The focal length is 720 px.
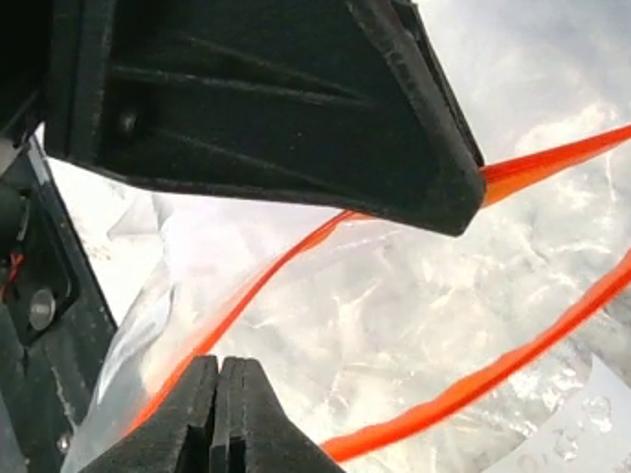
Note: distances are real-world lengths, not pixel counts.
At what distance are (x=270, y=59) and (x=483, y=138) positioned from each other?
0.238m

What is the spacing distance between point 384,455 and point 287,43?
0.259m

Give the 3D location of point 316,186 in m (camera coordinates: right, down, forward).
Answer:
(0.000, -0.010, 0.146)

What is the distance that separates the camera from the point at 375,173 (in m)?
0.145

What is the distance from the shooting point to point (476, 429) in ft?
1.056

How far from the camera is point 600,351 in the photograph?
30.0cm

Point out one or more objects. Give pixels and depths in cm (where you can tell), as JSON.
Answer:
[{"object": "white label", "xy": [600, 450], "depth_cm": 29.2}, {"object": "bag", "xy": [582, 165]}, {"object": "zipper", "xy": [270, 275]}]

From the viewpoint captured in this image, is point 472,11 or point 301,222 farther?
point 301,222

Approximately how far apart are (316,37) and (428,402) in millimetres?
243

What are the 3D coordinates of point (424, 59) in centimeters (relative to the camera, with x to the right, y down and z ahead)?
(2.0, -3.2, 13.7)

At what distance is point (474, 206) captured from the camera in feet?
0.497

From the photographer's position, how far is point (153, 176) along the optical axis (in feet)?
0.448

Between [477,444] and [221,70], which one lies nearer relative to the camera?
[221,70]

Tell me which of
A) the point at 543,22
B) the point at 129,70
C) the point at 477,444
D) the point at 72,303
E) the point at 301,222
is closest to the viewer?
the point at 129,70

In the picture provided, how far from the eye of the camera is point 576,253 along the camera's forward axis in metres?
0.314

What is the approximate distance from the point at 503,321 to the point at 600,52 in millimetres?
124

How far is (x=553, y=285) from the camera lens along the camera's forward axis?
31.7 centimetres

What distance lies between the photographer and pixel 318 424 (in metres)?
0.368
